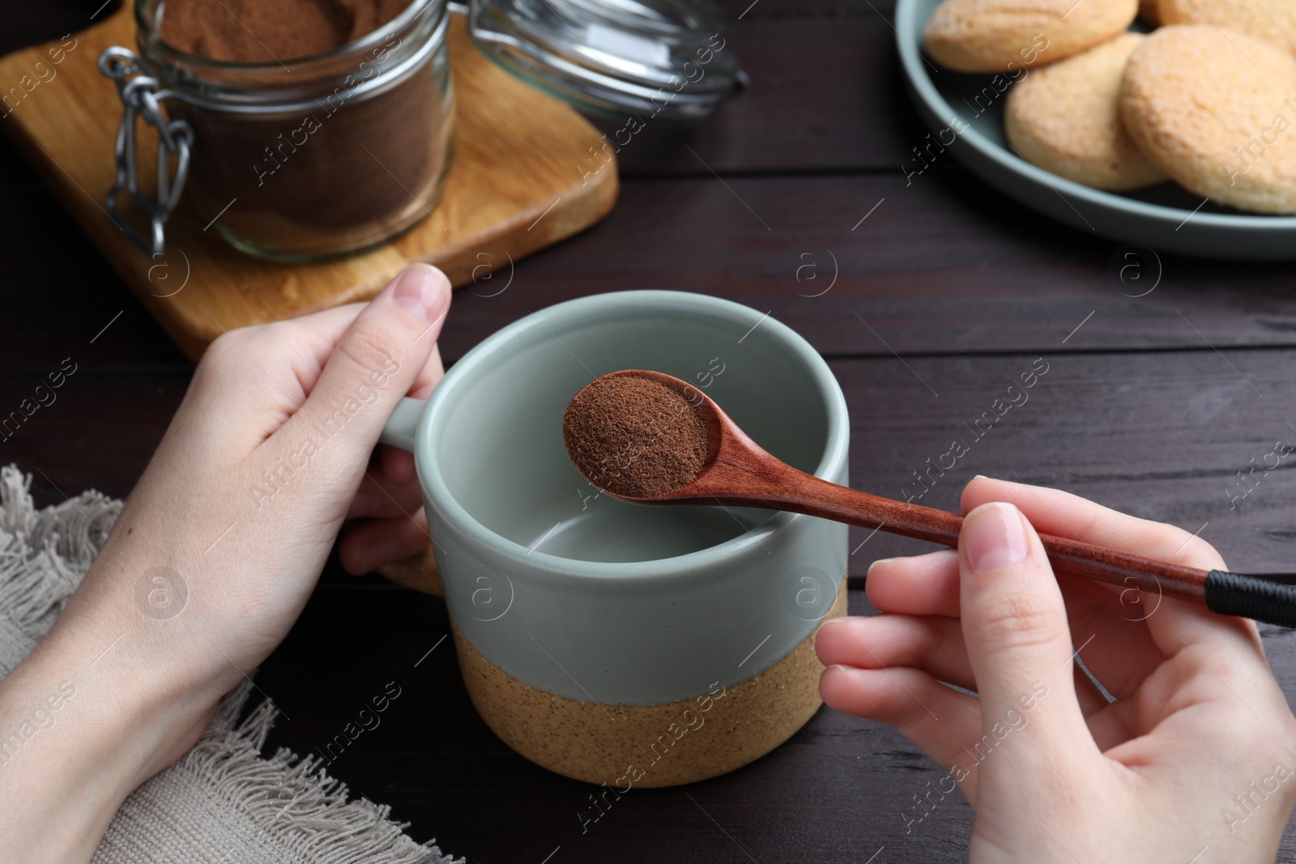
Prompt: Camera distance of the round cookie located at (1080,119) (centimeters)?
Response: Approximately 49.1 centimeters

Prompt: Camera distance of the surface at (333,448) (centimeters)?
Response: Approximately 38.1 centimeters

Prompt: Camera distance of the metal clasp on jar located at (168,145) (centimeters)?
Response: Approximately 46.8 centimeters

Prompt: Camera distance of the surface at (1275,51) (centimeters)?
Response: Approximately 49.9 centimeters

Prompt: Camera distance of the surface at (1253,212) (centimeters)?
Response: Approximately 47.9 centimeters

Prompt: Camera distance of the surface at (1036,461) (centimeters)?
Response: Approximately 44.3 centimeters

